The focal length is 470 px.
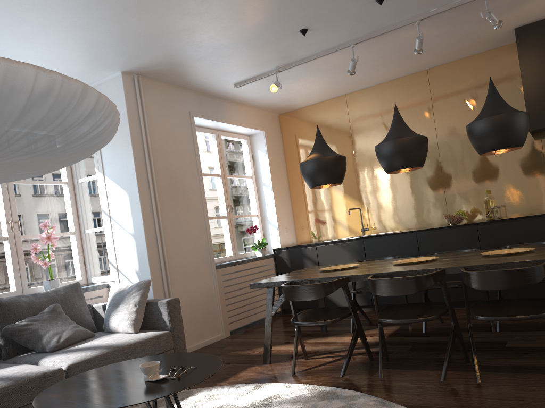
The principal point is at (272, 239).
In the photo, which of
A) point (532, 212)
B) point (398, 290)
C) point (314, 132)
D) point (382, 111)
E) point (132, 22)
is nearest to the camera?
point (398, 290)

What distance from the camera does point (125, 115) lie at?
446 centimetres

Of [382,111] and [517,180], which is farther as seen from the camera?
[382,111]

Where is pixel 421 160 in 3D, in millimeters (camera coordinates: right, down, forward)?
(1147, -605, 3616)

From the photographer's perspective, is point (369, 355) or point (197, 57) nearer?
point (369, 355)

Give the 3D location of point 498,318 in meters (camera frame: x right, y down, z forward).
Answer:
(1.31, 0.46, 2.72)

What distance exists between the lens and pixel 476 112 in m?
5.44

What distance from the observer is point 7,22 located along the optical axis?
130 inches

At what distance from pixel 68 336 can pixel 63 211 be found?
167ft

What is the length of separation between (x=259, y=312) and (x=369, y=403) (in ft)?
10.8

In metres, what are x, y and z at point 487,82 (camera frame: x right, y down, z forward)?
(2.45, -1.78, 5.35)

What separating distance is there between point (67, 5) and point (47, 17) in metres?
0.23

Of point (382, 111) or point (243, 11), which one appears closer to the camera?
point (243, 11)

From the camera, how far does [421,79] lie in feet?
18.8

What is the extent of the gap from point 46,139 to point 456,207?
498 centimetres

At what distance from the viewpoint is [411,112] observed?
229 inches

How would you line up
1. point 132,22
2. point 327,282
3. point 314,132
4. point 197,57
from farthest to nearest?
point 314,132 > point 197,57 > point 132,22 > point 327,282

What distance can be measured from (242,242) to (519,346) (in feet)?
162

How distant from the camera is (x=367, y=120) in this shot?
613 cm

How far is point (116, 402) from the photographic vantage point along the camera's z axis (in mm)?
1855

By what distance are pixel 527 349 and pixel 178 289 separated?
122 inches

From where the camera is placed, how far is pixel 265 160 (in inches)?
254

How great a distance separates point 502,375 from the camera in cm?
287
